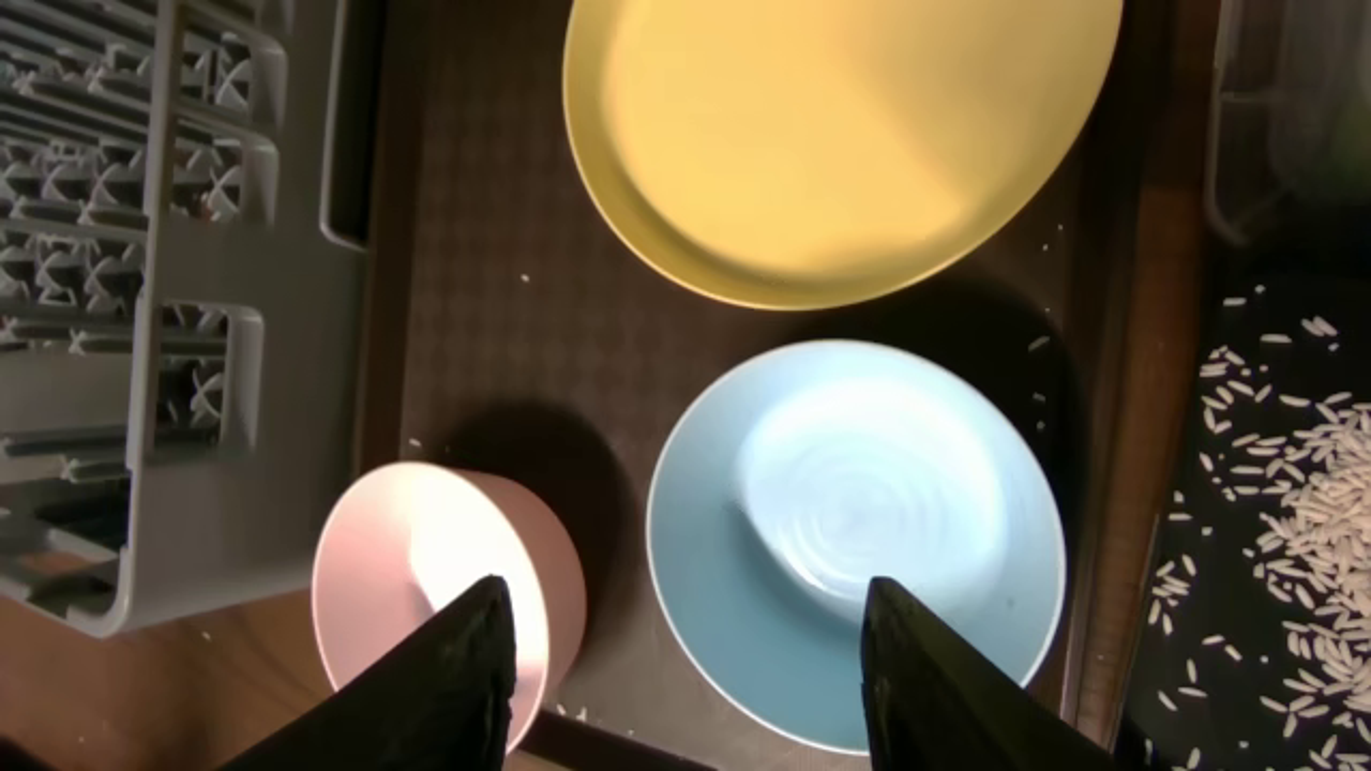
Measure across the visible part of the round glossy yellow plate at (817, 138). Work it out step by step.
Actual span ~ 16.6 cm
Edges: (577, 154), (1063, 154)
Span in pixels = 1063 - 577 = 486 px
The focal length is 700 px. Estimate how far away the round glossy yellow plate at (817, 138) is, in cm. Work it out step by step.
Depth = focal length * actual span / span in pixels = 700 * 16.6 / 486 = 23.9 cm
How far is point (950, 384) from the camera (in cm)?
19.2
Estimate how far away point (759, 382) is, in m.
0.217
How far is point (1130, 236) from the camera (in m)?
0.209
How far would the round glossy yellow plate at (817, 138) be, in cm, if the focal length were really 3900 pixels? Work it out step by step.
Depth = focal length * actual span / span in pixels = 3900 * 16.6 / 486 = 133.2 cm
